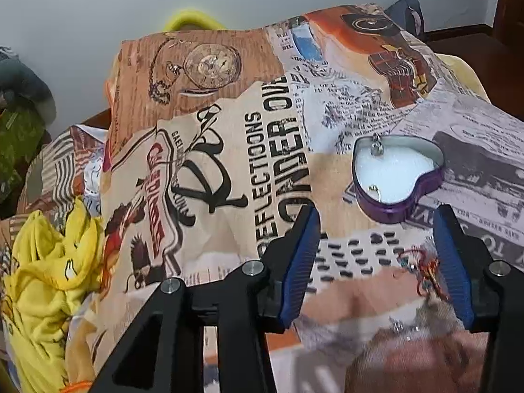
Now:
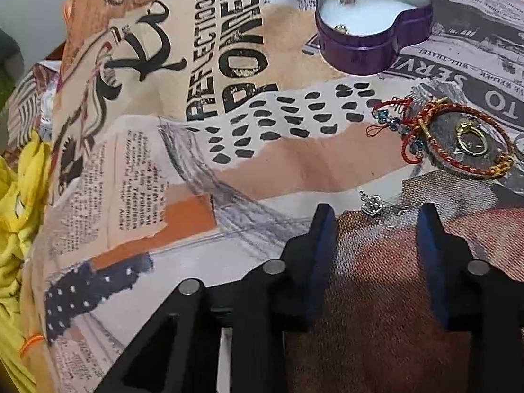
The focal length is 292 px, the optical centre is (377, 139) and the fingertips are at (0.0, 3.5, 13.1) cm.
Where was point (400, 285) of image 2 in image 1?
[413, 373]
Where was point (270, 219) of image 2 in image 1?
[334, 337]
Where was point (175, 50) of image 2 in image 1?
[235, 186]
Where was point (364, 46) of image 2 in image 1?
[391, 208]
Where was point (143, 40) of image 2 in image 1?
[205, 171]
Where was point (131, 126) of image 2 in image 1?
[218, 263]
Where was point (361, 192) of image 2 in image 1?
[389, 317]
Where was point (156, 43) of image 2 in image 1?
[217, 177]
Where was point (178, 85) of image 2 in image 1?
[245, 224]
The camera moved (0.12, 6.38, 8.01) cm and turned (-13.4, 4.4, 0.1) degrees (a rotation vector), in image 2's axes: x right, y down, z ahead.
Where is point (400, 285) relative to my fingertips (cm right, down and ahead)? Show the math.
In image 1: (413, 373)
Lens distortion: too large to triangulate
Estimated depth ≈ 11.4 cm
Right of the camera ≈ 1.0 cm
Down from the camera ≈ 6.3 cm
Offset = (right, down, depth) - fingertips = (1.0, 6.3, 11.4) - (0.0, 3.5, 13.1) = (1.0, 2.8, -1.7) cm
Between the fingers? no
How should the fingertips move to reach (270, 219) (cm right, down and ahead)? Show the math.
In image 1: (334, 337)
Lens distortion: noticeable, but triangulation still works here
With the camera's turn undone = (334, 337) rotated by (13.4, -4.4, -0.1) degrees = (317, 251)
Parallax in x = 317 - 270 = 47 px
Pixels from centre = 317 - 377 = -60 px
Depth = (focal length · move right - pixels from centre · move ahead) / parallax = (292 · 0.12 - (-60) · 8.01) / 47 = (35.04 - (-480.6)) / 47 = 515.64 / 47 = 11.0 cm
Right of the camera ≈ -4.4 cm
Down from the camera ≈ 3.3 cm
Offset = (right, down, depth) - fingertips = (-4.4, 3.3, 11.0) - (0.0, 3.5, 13.1) = (-4.4, -0.2, -2.1) cm
Between the fingers? maybe
